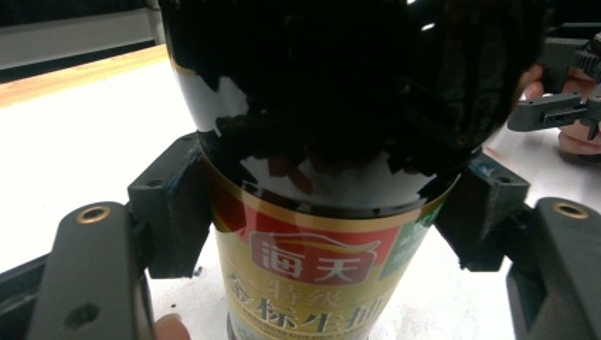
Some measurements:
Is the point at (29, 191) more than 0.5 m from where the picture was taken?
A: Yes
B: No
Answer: B
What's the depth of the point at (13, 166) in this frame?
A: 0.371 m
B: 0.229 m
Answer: B
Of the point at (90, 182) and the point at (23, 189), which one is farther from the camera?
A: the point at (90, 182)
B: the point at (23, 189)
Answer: A
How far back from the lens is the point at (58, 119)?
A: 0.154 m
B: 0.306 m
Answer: B
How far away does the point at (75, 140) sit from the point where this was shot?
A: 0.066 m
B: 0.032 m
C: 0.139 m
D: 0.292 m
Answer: D
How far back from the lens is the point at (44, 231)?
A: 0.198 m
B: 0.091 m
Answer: A
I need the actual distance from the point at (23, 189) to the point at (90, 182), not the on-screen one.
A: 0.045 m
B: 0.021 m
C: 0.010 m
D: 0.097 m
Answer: A
